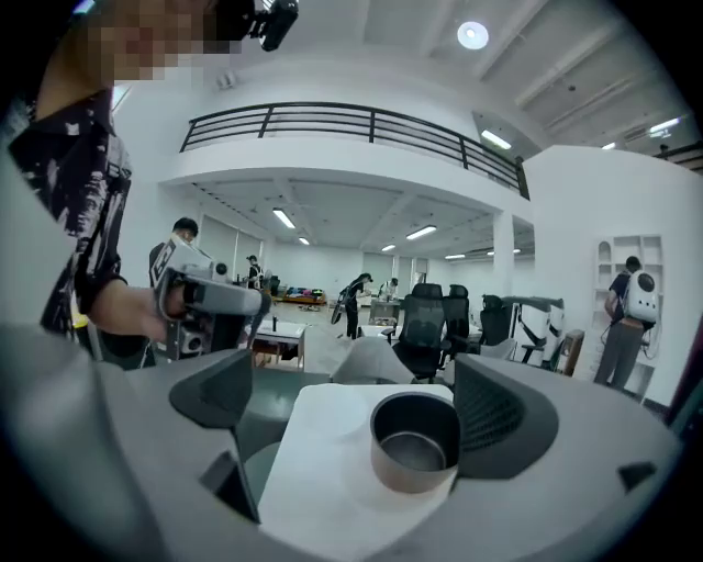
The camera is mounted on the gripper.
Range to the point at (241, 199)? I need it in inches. 113.2 in
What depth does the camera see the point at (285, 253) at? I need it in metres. 5.333 m
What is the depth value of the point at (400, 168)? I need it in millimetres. 1769 mm
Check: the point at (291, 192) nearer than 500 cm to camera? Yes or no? yes
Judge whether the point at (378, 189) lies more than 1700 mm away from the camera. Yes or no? yes
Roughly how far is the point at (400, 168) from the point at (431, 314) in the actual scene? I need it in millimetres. 1776 mm
